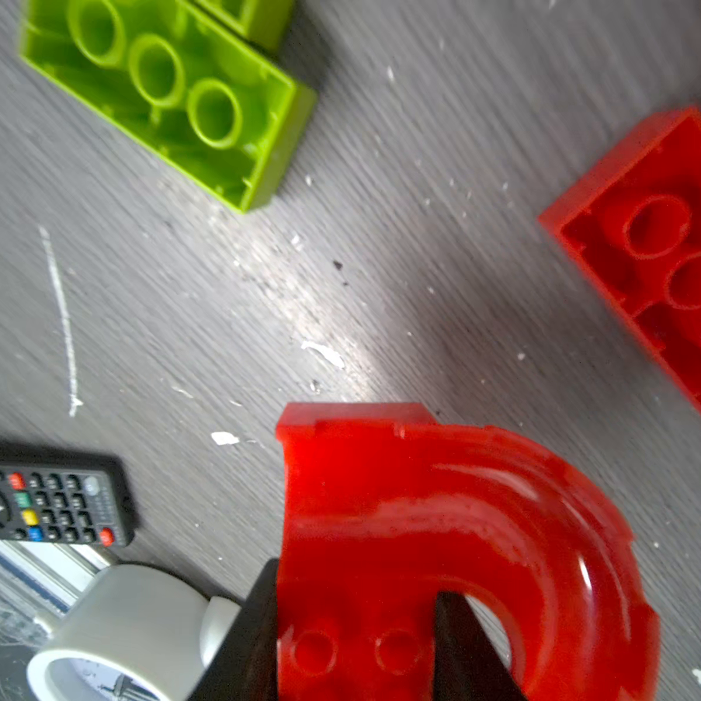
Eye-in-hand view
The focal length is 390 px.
- What's the distance to the red block at <663, 225> from the camera position? Answer in a sentence.
- Looking through the camera, the red block at <663, 225> is about 9.0 cm away.
- alignment move for the red lego at <425, 507>? Answer in a sentence.
- Aligning the claw with the red lego at <425, 507> in the gripper's frame takes 1.4 cm to the right and 2.7 cm up.
- Fingertips to the green lego at <149, 59>: how far? Answer in a sentence.
- The green lego at <149, 59> sits 12.7 cm from the gripper's fingertips.
